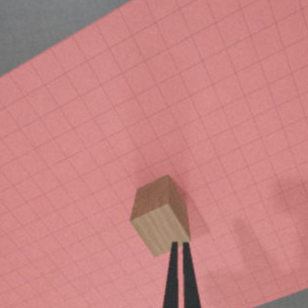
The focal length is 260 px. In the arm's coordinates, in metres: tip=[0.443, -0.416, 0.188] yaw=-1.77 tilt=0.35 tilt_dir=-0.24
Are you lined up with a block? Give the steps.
Block: pixel (160, 216)
Where the gripper would land: (174, 154)
Error right in the picture ≈ -0.011 m
Error up in the picture ≈ -0.032 m
Picture right, in the arm's axes = (cos(yaw), sin(yaw)) = (cos(-1.77), sin(-1.77)) = (-0.198, -0.980)
Picture up, in the arm's axes = (-sin(yaw), cos(yaw)) = (0.980, -0.198)
Move = error right * picture right + error up * picture up = -0.011 * (-0.198, -0.980) + (-0.032) * (0.980, -0.198) = (-0.029, 0.017) m
Goal = tip + move = (0.443, -0.416) + (-0.029, 0.017) = (0.414, -0.399) m
Length of the move = sqrt((-0.029)^2 + 0.017^2) = 0.034 m
Lined up (within 0.02 m)? 0.034 >= 0.02, so no
